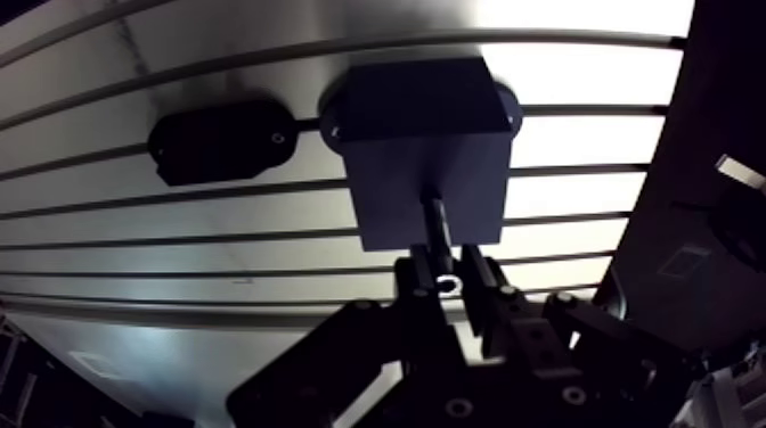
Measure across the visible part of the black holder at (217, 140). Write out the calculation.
Real span ~ 4.6 cm
Edges: (218, 105), (229, 179)
Span in the image = sqrt((229 - 218)**2 + (179 - 105)**2) = 75 px
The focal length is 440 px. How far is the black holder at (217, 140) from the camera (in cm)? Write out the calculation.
Distance from the camera = focal length * real span / span in the image = 440 * 4.6 / 75 = 27.0 cm
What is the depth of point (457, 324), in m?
0.413
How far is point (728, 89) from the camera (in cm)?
113.5
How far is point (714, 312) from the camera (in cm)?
229.0
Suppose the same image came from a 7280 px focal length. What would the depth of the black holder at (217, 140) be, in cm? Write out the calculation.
Distance from the camera = focal length * real span / span in the image = 7280 * 4.6 / 75 = 446.5 cm
